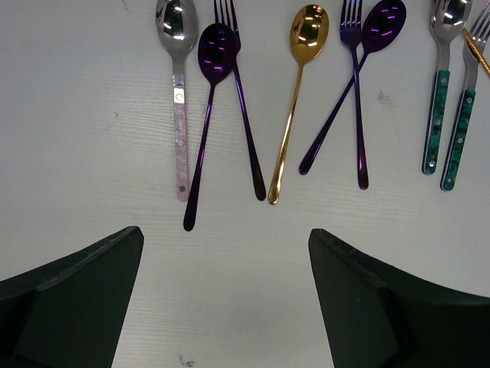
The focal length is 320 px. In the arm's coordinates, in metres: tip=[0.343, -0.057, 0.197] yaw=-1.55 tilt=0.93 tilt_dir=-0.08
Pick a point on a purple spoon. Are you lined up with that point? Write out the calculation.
Purple spoon: at (384, 23)
Spot straight below the gripper: (209, 221)
Offset right in the picture ~ 0.177 m
Offset up in the picture ~ 0.204 m
Picture right, in the arm's axes = (cos(yaw), sin(yaw)) = (cos(-1.55), sin(-1.55)) = (0.021, -1.000)
Picture up, in the arm's axes = (-sin(yaw), cos(yaw)) = (1.000, 0.021)
Move = offset right * picture right + offset up * picture up = 0.177 * (0.021, -1.000) + 0.204 * (1.000, 0.021) = (0.208, -0.173) m
Target = tip + move = (0.343, -0.057) + (0.208, -0.173) = (0.551, -0.230) m
Length of the move = sqrt(0.208**2 + (-0.173)**2) = 0.271 m
Lined up (within 0.02 m)? 0.271 >= 0.02, so no
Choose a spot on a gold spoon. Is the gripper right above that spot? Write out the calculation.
Gold spoon: at (310, 26)
Spot straight below the gripper: (209, 221)
Offset right in the picture ~ 0.099 m
Offset up in the picture ~ 0.196 m
Picture right, in the arm's axes = (cos(yaw), sin(yaw)) = (cos(-1.55), sin(-1.55)) = (0.021, -1.000)
Picture up, in the arm's axes = (-sin(yaw), cos(yaw)) = (1.000, 0.021)
Move = offset right * picture right + offset up * picture up = 0.099 * (0.021, -1.000) + 0.196 * (1.000, 0.021) = (0.198, -0.095) m
Target = tip + move = (0.343, -0.057) + (0.198, -0.095) = (0.541, -0.152) m
Length of the move = sqrt(0.198**2 + (-0.095)**2) = 0.220 m
Lined up (within 0.02 m)? 0.220 >= 0.02, so no
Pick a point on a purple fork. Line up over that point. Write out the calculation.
Purple fork: at (351, 15)
Spot straight below the gripper: (209, 221)
Offset right in the picture ~ 0.150 m
Offset up in the picture ~ 0.219 m
Picture right, in the arm's axes = (cos(yaw), sin(yaw)) = (cos(-1.55), sin(-1.55)) = (0.021, -1.000)
Picture up, in the arm's axes = (-sin(yaw), cos(yaw)) = (1.000, 0.021)
Move = offset right * picture right + offset up * picture up = 0.150 * (0.021, -1.000) + 0.219 * (1.000, 0.021) = (0.222, -0.145) m
Target = tip + move = (0.343, -0.057) + (0.222, -0.145) = (0.565, -0.202) m
Length of the move = sqrt(0.222**2 + (-0.145)**2) = 0.265 m
Lined up before moving (within 0.02 m)? 0.265 >= 0.02, so no
